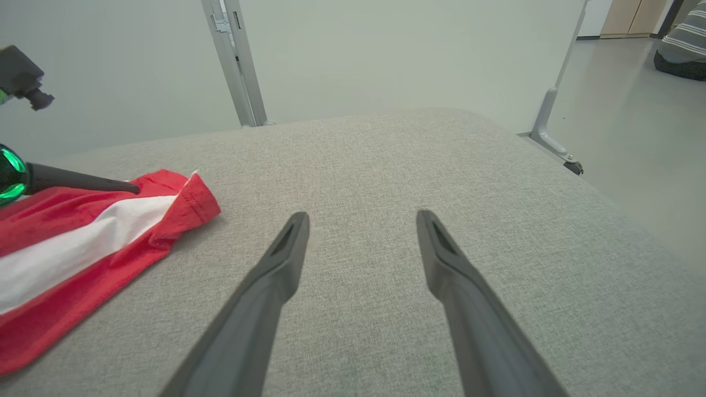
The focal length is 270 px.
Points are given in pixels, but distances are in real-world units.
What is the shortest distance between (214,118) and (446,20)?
657 millimetres

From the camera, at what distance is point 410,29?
692 mm

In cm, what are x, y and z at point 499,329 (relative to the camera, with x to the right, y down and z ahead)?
(3.5, 3.1, 6.2)

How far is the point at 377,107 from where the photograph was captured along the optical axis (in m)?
0.790

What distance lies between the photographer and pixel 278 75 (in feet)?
2.230

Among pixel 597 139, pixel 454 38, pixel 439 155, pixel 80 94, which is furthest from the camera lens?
pixel 597 139

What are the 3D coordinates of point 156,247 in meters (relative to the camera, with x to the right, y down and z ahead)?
(-0.153, 0.039, 0.210)

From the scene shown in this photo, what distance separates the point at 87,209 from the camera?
20.8cm

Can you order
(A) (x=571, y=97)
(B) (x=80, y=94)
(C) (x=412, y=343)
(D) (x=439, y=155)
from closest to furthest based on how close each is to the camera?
(C) (x=412, y=343)
(D) (x=439, y=155)
(B) (x=80, y=94)
(A) (x=571, y=97)

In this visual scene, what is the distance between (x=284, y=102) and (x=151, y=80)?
305 mm

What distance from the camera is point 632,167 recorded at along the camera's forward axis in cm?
126.9

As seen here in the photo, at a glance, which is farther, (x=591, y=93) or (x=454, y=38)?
(x=591, y=93)

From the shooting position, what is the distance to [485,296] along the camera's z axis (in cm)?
7.1

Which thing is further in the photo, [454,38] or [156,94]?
[454,38]

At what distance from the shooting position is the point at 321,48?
66.8 centimetres

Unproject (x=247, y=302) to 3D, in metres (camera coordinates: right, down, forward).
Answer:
(-0.027, 0.028, 0.071)

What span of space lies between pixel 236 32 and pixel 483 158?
60.6cm

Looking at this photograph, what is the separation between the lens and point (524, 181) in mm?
280

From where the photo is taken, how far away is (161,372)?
15.1 cm

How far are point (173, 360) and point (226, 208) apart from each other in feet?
0.422

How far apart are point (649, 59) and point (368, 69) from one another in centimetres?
386.9

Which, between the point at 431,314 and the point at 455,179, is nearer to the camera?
the point at 431,314

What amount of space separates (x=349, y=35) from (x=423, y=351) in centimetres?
70.9
